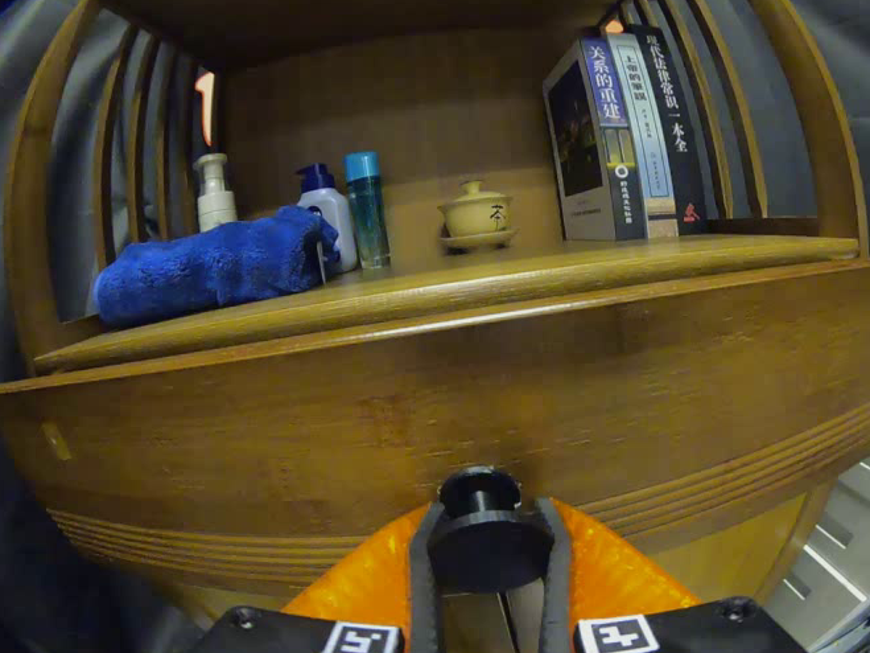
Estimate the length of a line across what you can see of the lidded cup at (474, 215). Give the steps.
Actual span ~ 7.7 cm
Edges: (443, 219), (511, 211)
Span in the image = sqrt((511 - 443)**2 + (219 - 211)**2) = 68 px
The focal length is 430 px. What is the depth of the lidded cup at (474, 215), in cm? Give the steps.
Depth = focal length * actual span / span in the image = 430 * 7.7 / 68 = 48.7 cm
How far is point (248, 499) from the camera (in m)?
0.15
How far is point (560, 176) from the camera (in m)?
0.50
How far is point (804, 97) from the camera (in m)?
0.19
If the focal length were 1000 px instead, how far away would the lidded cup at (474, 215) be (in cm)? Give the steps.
Depth = focal length * actual span / span in the image = 1000 * 7.7 / 68 = 113.2 cm
